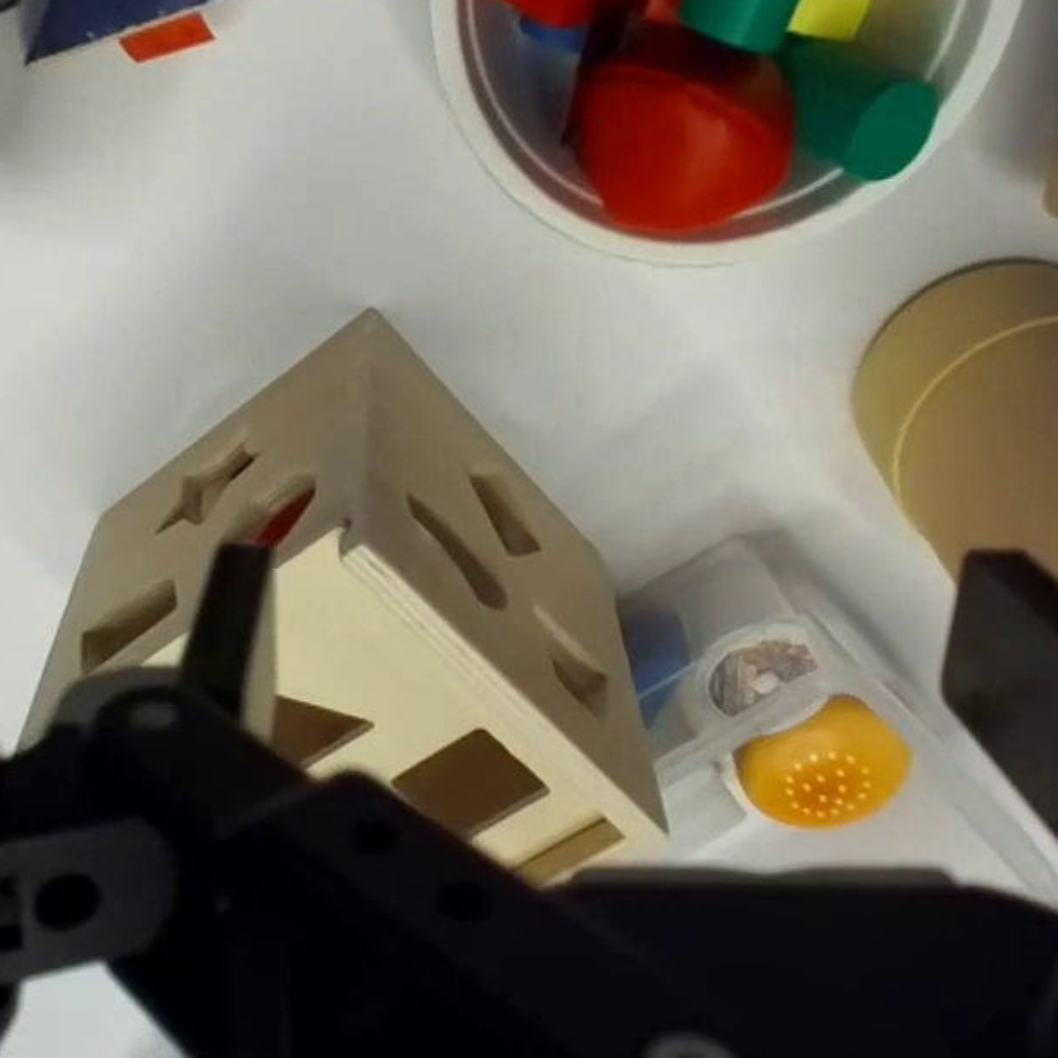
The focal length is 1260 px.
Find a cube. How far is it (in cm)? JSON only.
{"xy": [381, 636], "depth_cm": 35.0}
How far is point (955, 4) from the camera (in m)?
0.340
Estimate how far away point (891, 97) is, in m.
0.333
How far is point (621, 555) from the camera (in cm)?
49.9
